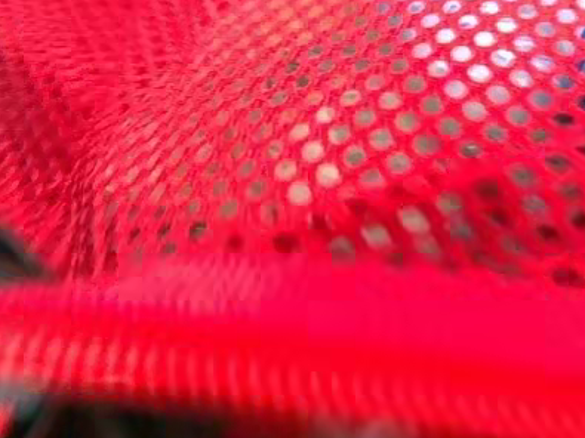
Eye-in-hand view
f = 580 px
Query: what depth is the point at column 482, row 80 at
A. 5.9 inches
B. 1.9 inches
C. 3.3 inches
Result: C. 3.3 inches
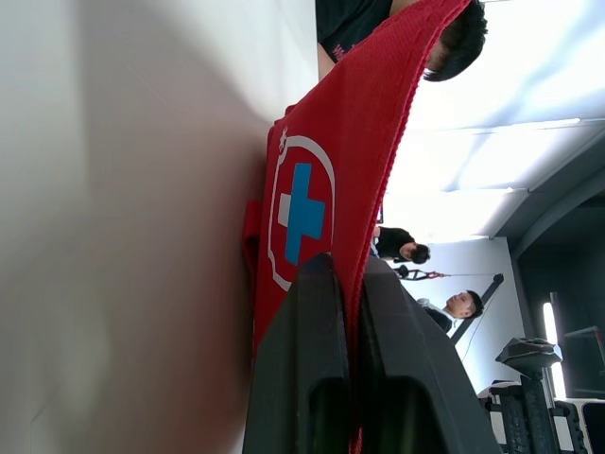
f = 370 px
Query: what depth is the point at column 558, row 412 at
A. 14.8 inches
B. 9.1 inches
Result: B. 9.1 inches
